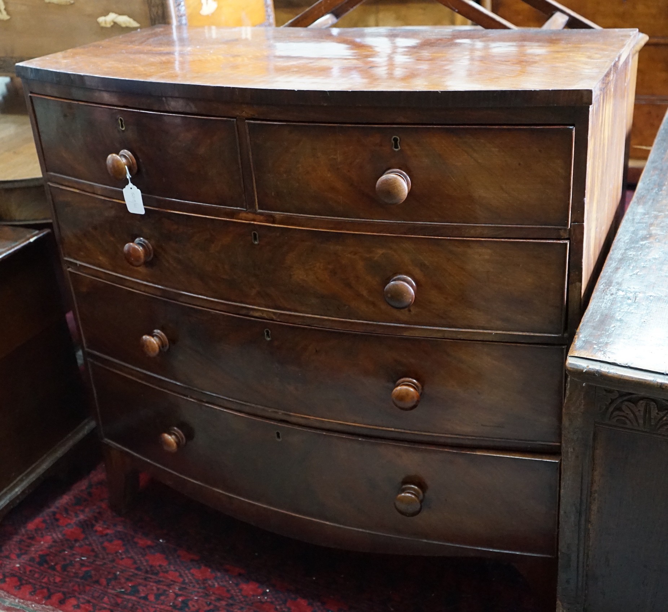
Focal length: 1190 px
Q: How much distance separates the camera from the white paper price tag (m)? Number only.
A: 2.08
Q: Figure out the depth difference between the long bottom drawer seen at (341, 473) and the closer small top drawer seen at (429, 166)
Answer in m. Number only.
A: 0.31
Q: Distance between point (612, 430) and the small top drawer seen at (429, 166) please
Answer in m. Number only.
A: 0.49
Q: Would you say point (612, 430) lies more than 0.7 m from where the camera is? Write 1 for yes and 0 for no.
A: 1
